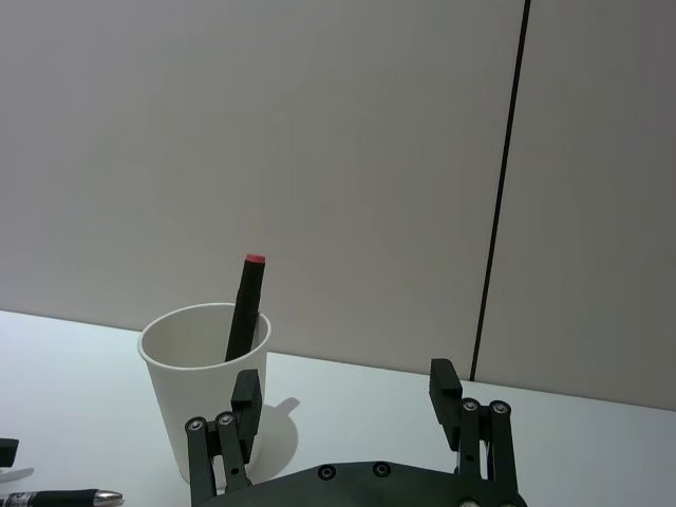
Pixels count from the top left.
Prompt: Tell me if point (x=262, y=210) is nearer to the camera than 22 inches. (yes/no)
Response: yes

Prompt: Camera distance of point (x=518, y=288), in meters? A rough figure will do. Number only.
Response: 0.39

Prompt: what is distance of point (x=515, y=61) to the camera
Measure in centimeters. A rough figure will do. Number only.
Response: 32

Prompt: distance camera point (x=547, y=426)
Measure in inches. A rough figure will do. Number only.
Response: 14

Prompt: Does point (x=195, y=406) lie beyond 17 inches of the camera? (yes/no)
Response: no

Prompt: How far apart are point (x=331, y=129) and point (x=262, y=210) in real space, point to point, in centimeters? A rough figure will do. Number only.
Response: 11

